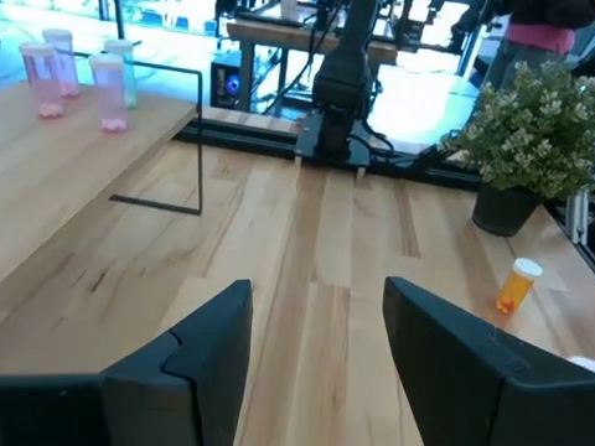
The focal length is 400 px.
Trimming the picture strip by strip from its top, does the pink bottle near column 37, row 51 survive longer than the orange medicine bottle near column 526, row 271?
a) yes
b) no
b
If the orange medicine bottle near column 526, row 271 were moved halfway toward the pink bottle near column 37, row 51, would it then be right of the pink bottle near column 37, row 51 in the camera's view?
a) yes
b) no
a
If the pink bottle near column 37, row 51 started tipping sideways toward the orange medicine bottle near column 526, row 271, which side of the pink bottle near column 37, row 51, left or right as the camera sees it, would need a brace?
a) right
b) left
a
Turn the image a quarter turn counterclockwise. Which of the pink bottle near column 37, row 51 or the orange medicine bottle near column 526, row 271 would then be further left?
a) the pink bottle
b) the orange medicine bottle
a
